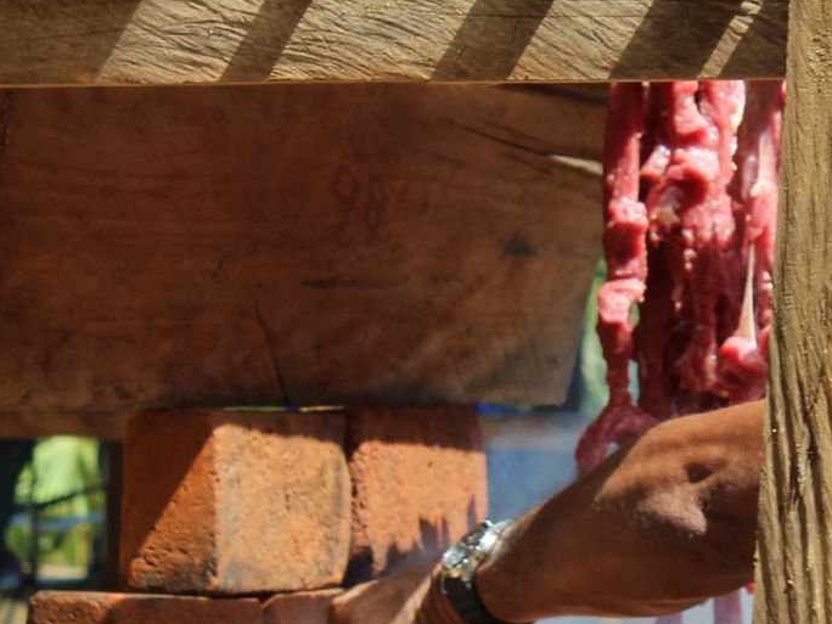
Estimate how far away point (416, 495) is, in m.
3.967
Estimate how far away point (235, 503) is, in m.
3.551
